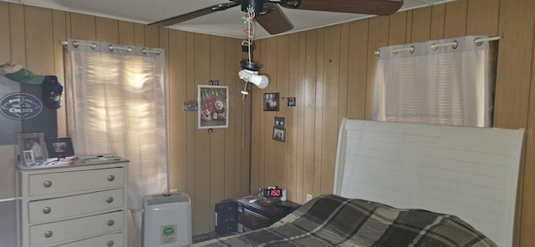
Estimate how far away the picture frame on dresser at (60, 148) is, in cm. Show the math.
Opposite edges: (46, 147), (73, 147)
True span: about 22.0 cm
Span in pixels = 73 - 46 = 27 px
Focal length: about 350 px
Distance = focal length * true span / span in pixels = 350 * 22.0 / 27 = 285.2 cm
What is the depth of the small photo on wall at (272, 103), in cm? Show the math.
Opposite edges: (271, 92), (271, 111)
True span: about 20.9 cm
Span in pixels = 111 - 92 = 19 px
Distance = focal length * true span / span in pixels = 350 * 20.9 / 19 = 385.0 cm
